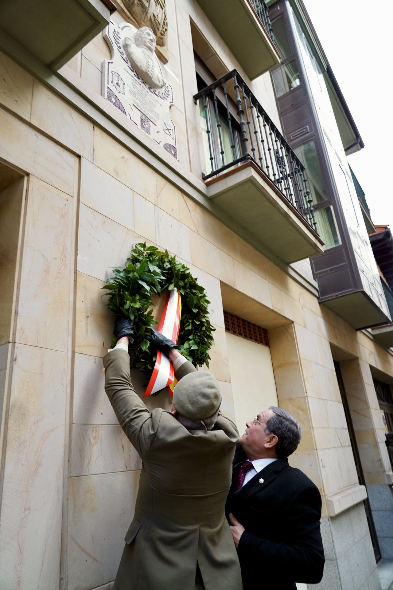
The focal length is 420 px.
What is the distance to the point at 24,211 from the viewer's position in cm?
265

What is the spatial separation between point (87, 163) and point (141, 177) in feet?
2.31

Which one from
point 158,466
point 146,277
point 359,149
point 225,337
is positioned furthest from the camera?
point 359,149

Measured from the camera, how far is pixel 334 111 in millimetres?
13109

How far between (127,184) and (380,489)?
8135 mm

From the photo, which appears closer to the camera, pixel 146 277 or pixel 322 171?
pixel 146 277

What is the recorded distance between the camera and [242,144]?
18.0 ft

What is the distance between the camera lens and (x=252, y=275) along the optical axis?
5535 mm

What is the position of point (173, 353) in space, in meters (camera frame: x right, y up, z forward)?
(-0.16, -0.41, 2.99)

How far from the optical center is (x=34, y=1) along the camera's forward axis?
2.67m

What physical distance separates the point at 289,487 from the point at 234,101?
262 inches

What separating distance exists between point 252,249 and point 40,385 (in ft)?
13.0

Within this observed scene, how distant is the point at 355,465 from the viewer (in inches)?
301

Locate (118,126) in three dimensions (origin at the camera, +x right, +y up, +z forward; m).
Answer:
(-0.68, 1.47, 3.71)

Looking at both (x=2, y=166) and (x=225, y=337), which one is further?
(x=225, y=337)

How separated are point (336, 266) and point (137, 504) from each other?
22.7 ft

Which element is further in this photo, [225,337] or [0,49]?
[225,337]

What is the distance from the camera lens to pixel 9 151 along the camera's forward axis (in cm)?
265

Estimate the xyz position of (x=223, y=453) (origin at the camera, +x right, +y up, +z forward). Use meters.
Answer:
(0.14, -0.81, 2.16)

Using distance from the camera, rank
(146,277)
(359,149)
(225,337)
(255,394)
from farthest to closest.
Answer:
1. (359,149)
2. (255,394)
3. (225,337)
4. (146,277)

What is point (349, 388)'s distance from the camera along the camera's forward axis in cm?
937

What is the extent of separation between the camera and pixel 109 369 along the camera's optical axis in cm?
240

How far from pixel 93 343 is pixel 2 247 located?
82cm
